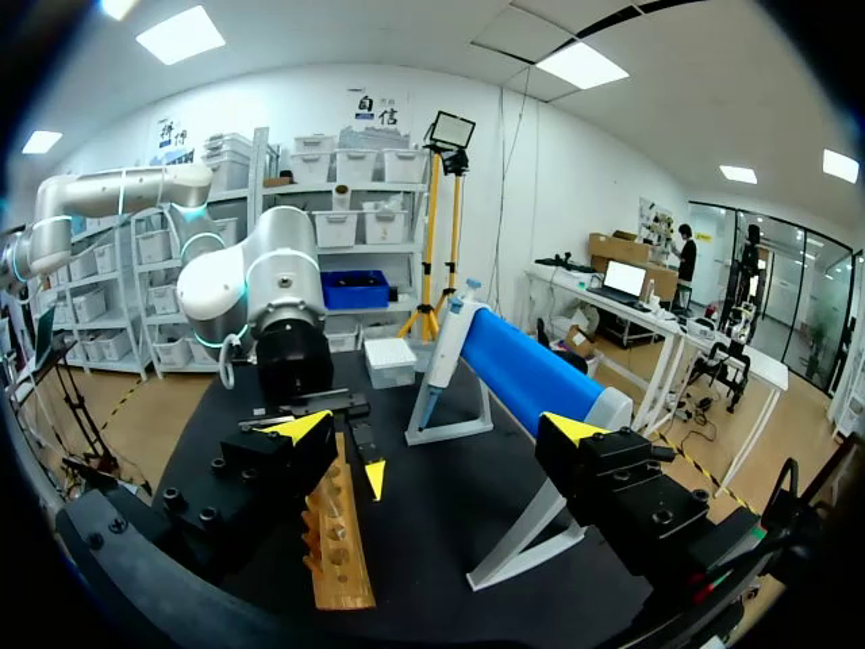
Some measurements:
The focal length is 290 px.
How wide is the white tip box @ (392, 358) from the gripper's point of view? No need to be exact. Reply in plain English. The real-world width of the white tip box @ (392, 358) is close to 11 centimetres.
